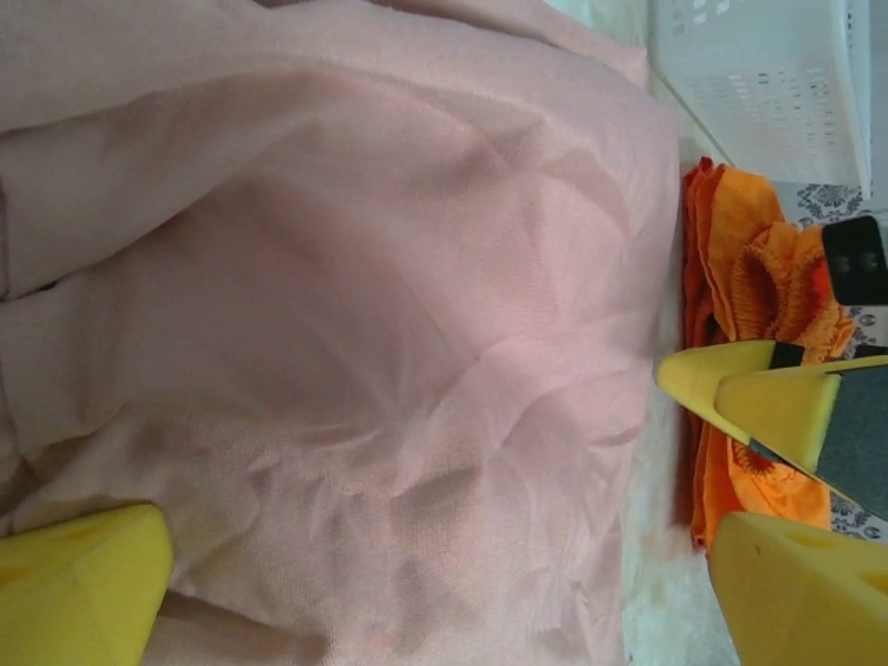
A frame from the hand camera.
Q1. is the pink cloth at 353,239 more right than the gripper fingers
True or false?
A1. False

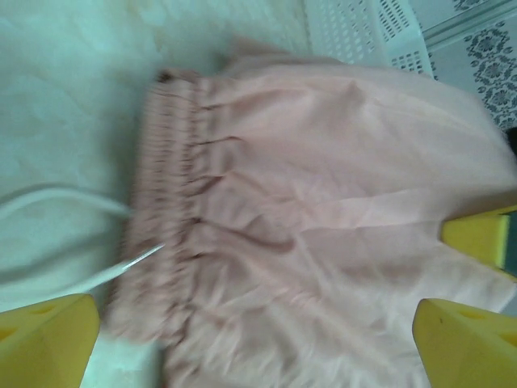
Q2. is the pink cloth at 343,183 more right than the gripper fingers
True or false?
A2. True

